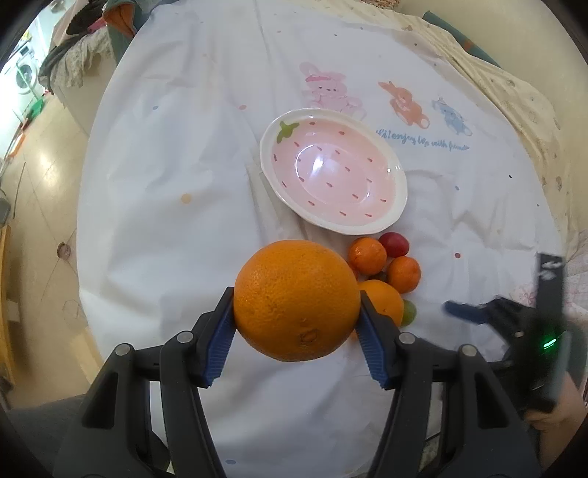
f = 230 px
- Point to the pink strawberry-patterned ceramic bowl. Answer unknown if you can't see it.
- x=398, y=191
